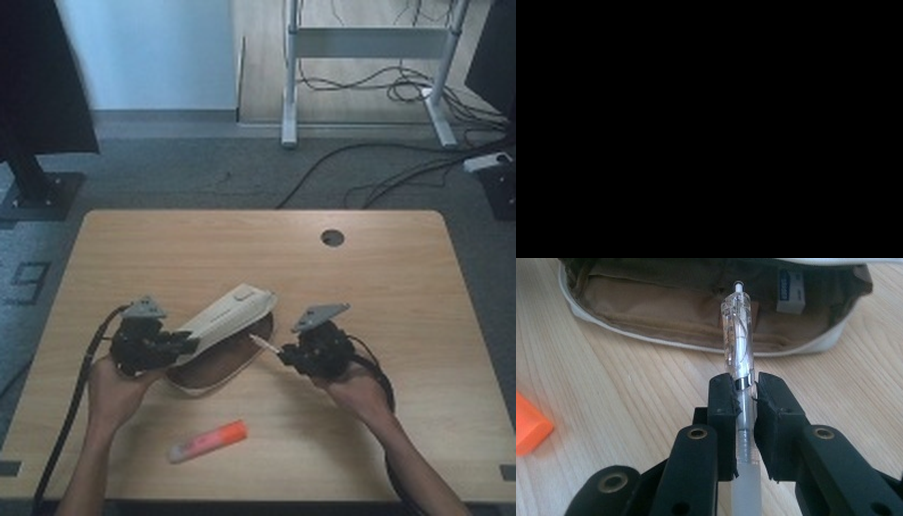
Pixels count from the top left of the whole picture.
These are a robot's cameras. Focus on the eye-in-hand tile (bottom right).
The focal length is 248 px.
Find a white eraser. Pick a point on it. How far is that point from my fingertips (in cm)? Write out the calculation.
Where the fingertips would meet: pixel (742, 393), depth ≈ 11.2 cm
White eraser: pixel (791, 291), depth ≈ 17.5 cm
Forward = object depth - fingertip depth = 17.5 - 11.2 = 6.3 cm
Right of the fingertips ≈ 4.0 cm
Down from the fingertips ≈ -6.9 cm
Straight-line distance = sqrt(forward^2 + right^2 + down^2) = sqrt(6.3^2 + 4.0^2 + (-6.9)^2) = 10.2 cm
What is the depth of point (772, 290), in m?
0.18
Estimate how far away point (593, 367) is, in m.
0.18
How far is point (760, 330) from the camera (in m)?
0.17
